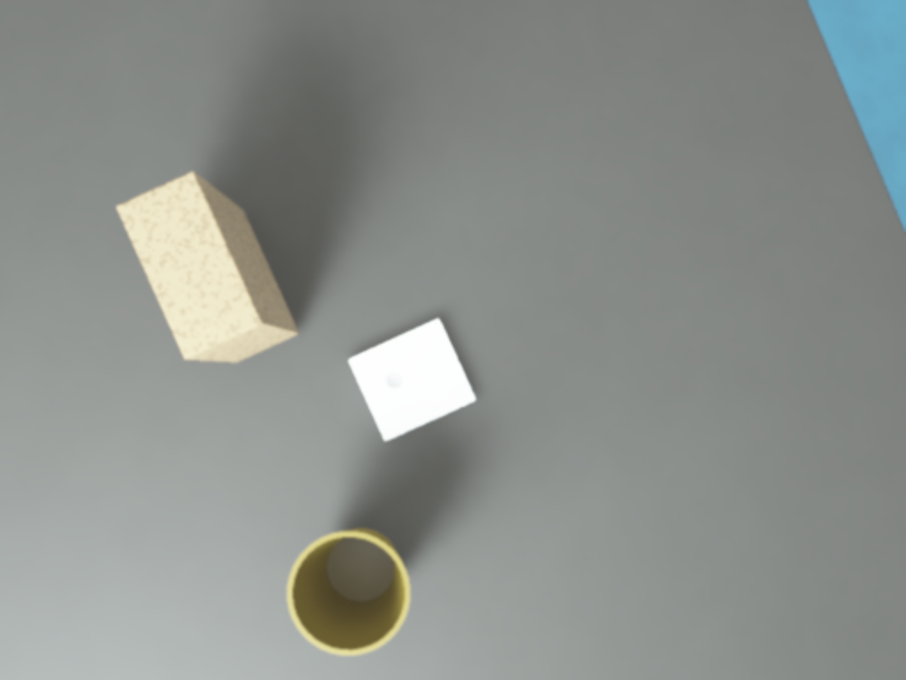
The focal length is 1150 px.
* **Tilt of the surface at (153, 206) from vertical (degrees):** 90
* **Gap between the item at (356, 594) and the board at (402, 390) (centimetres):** 6.4
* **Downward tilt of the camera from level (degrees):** 88
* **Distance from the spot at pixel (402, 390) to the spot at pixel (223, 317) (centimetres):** 18.8
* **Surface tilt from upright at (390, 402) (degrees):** 90
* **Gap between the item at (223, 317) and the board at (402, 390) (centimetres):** 4.2
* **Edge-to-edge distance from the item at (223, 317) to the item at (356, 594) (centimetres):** 13.3
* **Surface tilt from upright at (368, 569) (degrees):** 90
